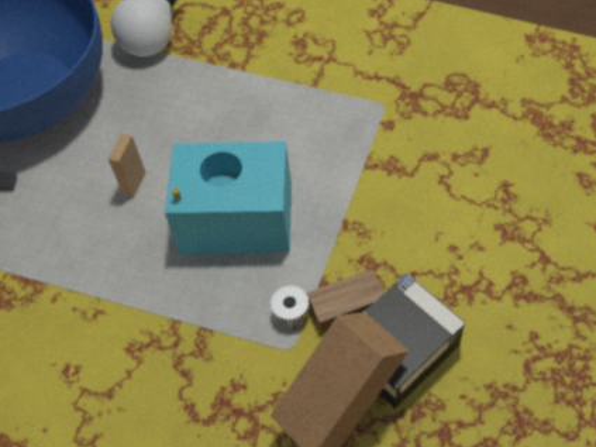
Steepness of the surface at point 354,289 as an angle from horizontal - 0 deg
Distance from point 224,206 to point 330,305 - 115 mm
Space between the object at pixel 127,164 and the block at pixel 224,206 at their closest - 42 mm
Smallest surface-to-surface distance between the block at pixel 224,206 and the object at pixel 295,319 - 43 mm
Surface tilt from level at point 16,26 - 44 deg
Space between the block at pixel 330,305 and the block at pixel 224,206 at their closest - 52 mm
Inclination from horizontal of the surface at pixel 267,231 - 90 deg
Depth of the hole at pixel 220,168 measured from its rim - 28 mm
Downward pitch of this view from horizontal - 57 deg
